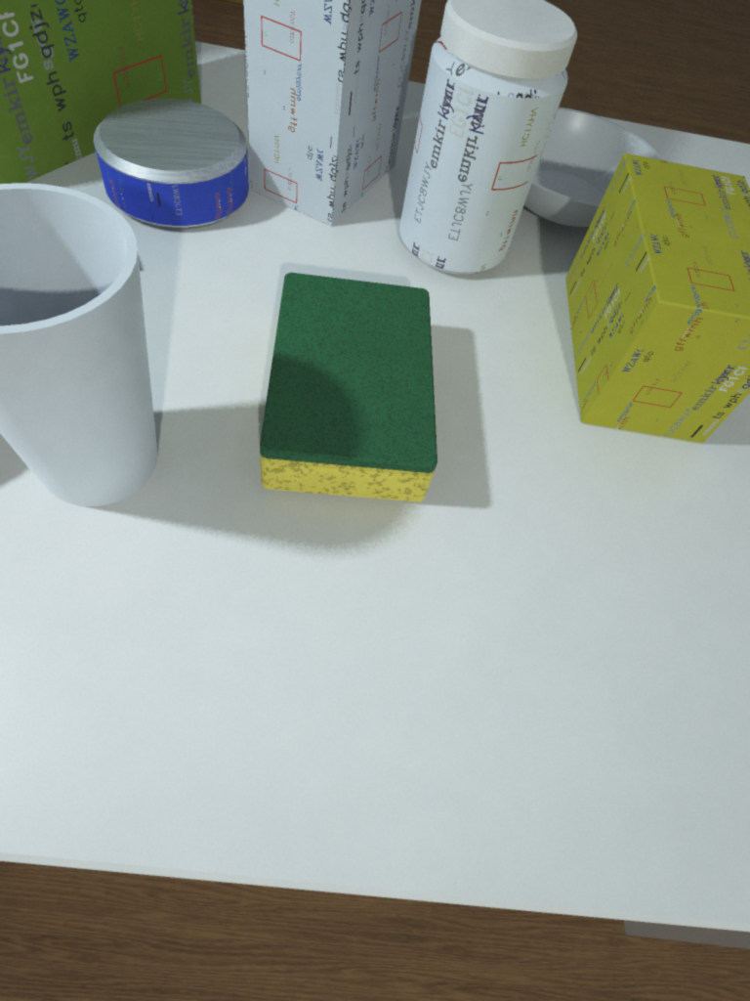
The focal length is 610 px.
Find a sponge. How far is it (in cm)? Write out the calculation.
Location: (351, 391)
Edge pixels: (270, 380), (433, 394)
Apparent span = √((433 - 270)² + (394 - 380)²) = 164 px
Real span ≈ 7.3 cm
Depth = focal length × real span / apparent span = 610 × 7.3 / 164 = 27.2 cm
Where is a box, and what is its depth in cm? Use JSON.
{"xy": [663, 301], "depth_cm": 25.4}
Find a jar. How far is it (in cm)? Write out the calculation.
Location: (483, 128)
Edge pixels: (419, 120), (544, 147)
Apparent span = √((544 - 419)² + (147 - 120)²) = 128 px
Real span ≈ 6.6 cm
Depth = focal length × real span / apparent span = 610 × 6.6 / 128 = 31.5 cm
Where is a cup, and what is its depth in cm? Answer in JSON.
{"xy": [78, 355], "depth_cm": 18.3}
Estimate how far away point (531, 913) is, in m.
0.76
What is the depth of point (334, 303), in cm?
30.0
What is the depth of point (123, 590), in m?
0.24
